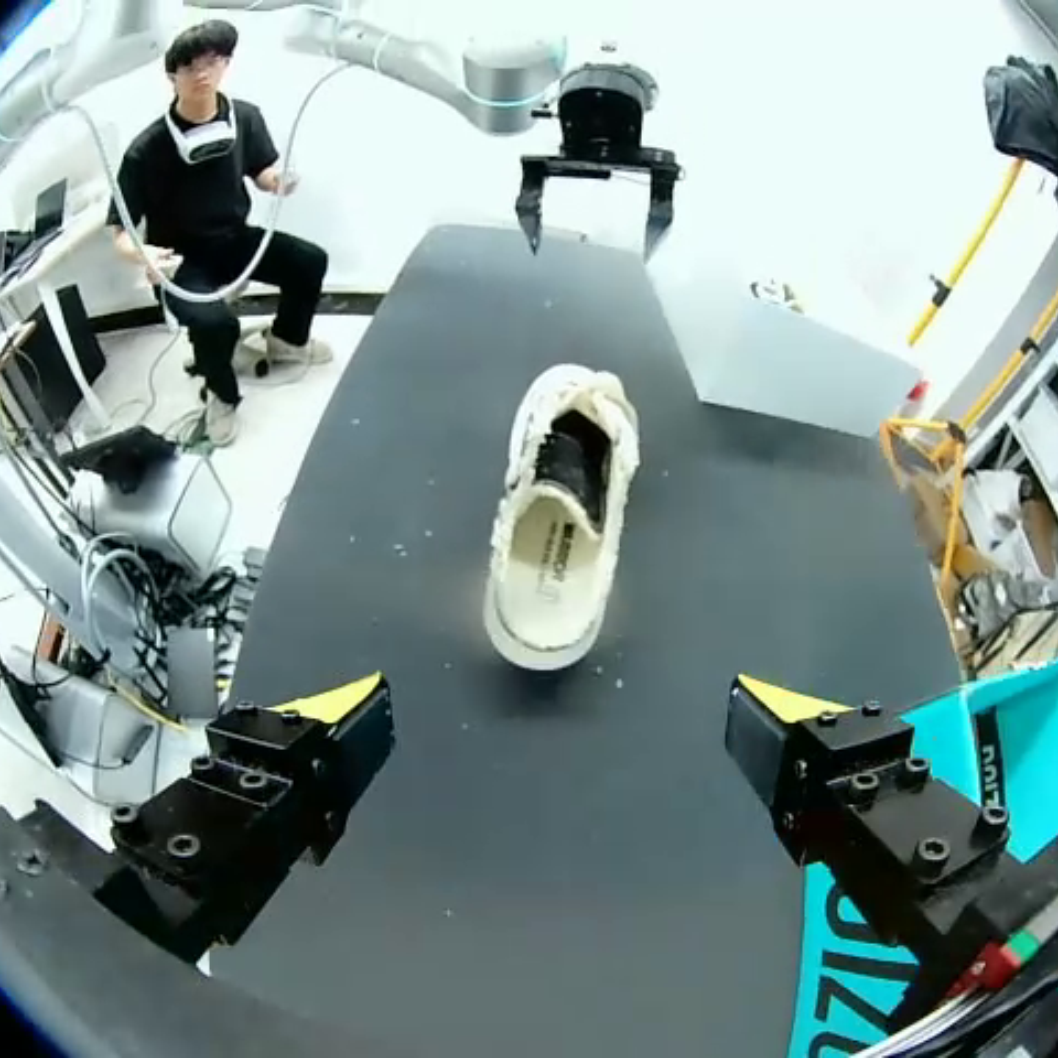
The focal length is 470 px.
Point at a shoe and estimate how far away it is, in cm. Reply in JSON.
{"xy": [574, 446], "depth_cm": 32.9}
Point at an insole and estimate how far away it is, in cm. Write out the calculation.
Position in the image: (549, 583)
Edges: (534, 645), (570, 513)
Size in the image = √((570 − 534)² + (645 − 513)²) = 137 px
Real size ≈ 8.8 cm
Distance from the camera = focal length × real size ÷ size in the image = 470 × 8.8 ÷ 137 = 30.2 cm
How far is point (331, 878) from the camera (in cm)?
19.0
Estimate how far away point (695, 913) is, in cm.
21.4
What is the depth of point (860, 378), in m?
0.45
